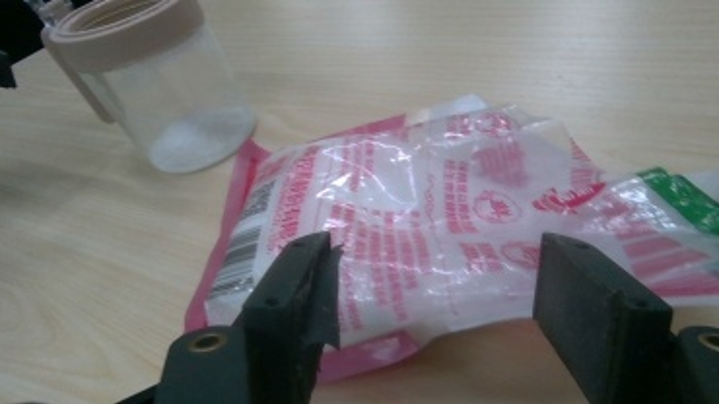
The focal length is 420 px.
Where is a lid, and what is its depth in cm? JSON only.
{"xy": [113, 33], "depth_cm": 21.2}
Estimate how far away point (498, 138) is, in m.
0.182
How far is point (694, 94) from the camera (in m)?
0.240
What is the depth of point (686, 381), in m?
0.061
